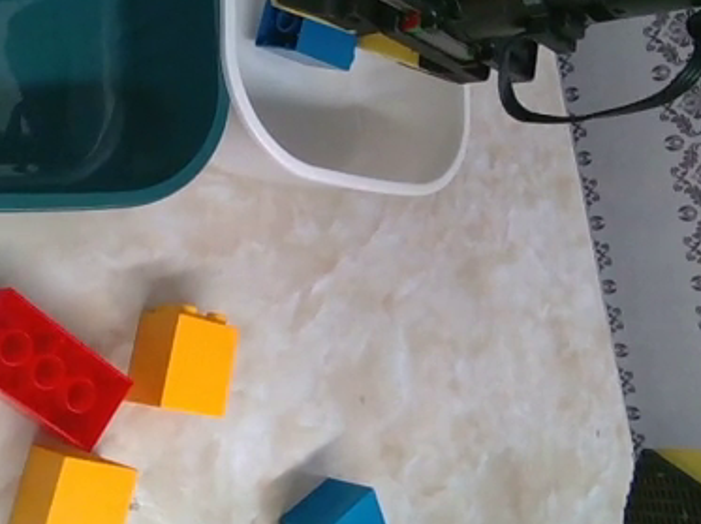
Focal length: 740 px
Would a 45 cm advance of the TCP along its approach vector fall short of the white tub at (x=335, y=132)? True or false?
False
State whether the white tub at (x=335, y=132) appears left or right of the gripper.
Right
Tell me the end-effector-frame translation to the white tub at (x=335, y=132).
3.1 cm to the right / 6.9 cm down / 32.0 cm forward
